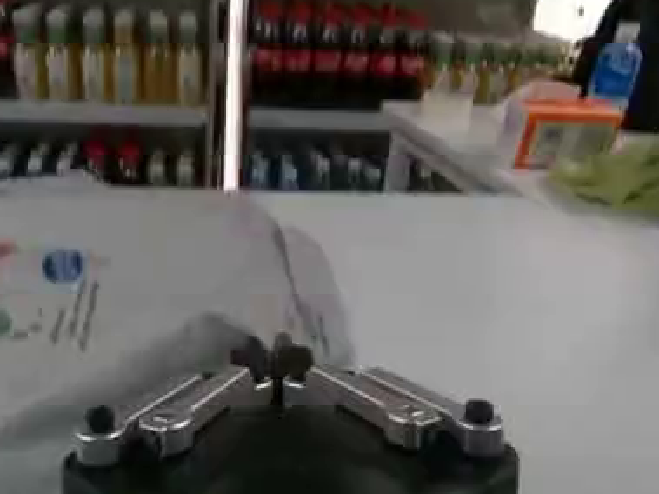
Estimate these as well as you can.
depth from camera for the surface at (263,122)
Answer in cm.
The camera is 134.6 centimetres from the surface at (263,122).
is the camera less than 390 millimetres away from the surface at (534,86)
no
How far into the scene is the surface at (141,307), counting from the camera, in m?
0.407 metres, roughly.
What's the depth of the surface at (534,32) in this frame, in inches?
The camera is 65.7 inches from the surface at (534,32).
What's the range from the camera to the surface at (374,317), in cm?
That's 44.3 centimetres.
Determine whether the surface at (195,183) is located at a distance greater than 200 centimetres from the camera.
no
